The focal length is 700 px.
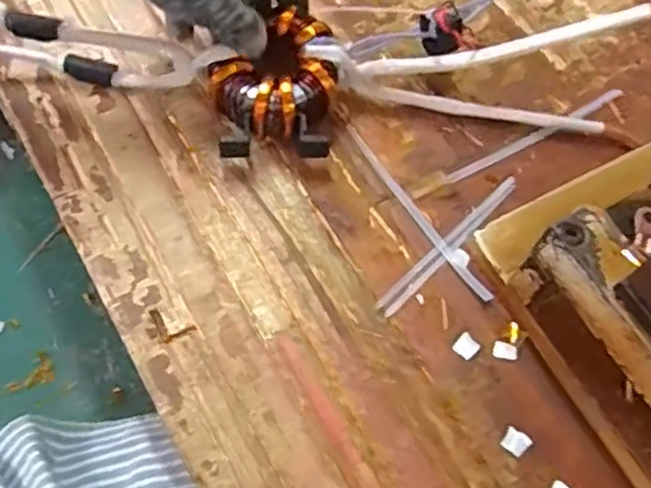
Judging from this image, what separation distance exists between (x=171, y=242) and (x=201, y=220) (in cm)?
2.2

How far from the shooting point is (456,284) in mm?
394

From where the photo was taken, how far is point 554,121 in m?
0.439

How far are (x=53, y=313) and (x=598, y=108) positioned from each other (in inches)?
34.55

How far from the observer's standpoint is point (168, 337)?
0.373 meters

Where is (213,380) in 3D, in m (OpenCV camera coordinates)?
(-0.059, 0.071, 0.365)

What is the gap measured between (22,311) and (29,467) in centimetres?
67.8

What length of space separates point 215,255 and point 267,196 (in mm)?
49

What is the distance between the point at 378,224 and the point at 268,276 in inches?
2.83

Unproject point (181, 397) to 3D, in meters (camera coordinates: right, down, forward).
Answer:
(-0.075, 0.079, 0.359)

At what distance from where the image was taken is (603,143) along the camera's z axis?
1.420 feet

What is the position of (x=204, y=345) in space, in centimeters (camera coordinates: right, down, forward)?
(-6.5, 5.4, 37.3)

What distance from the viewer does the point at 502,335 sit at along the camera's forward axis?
38.2 centimetres

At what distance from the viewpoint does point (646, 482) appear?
349 millimetres

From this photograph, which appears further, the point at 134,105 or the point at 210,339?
the point at 134,105

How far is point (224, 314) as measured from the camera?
380 mm

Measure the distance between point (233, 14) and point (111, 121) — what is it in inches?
4.55

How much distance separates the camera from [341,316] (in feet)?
1.266

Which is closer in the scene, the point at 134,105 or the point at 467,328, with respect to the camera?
the point at 467,328

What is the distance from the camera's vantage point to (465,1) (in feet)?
1.458

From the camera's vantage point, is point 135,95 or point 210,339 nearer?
point 210,339
